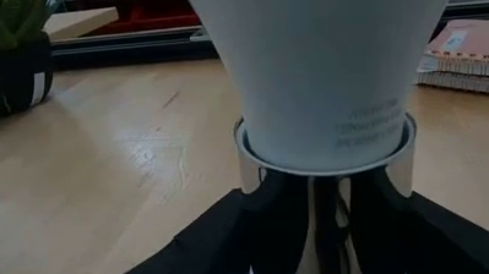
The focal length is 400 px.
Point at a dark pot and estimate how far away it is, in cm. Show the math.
Position in the image: (16, 70)
Edges: (8, 51), (28, 107)
Apparent span = √((28 - 8)² + (107 - 51)²) = 59 px
Actual span ≈ 5.1 cm
Distance from the camera = focal length × actual span / apparent span = 400 × 5.1 / 59 = 34.6 cm
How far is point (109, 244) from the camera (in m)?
0.179
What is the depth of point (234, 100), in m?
0.313
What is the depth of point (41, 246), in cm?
18.2
